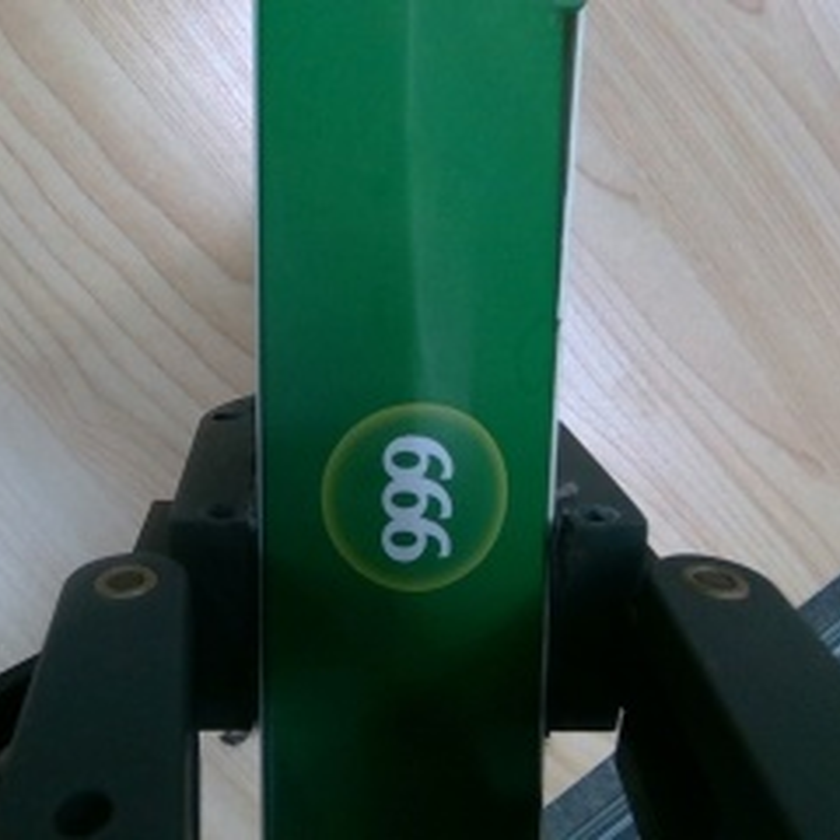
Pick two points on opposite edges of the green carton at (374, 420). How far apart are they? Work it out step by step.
True span: about 2.9 cm
Edge pixels: (260, 420), (551, 420)
Span in pixels = 551 - 260 = 291 px
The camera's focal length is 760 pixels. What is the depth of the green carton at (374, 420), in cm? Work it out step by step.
Distance = focal length * true span / span in pixels = 760 * 2.9 / 291 = 7.6 cm
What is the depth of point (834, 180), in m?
0.23
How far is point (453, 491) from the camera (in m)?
0.07
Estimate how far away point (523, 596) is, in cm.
7.6
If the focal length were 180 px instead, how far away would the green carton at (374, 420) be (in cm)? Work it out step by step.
Distance = focal length * true span / span in pixels = 180 * 2.9 / 291 = 1.8 cm
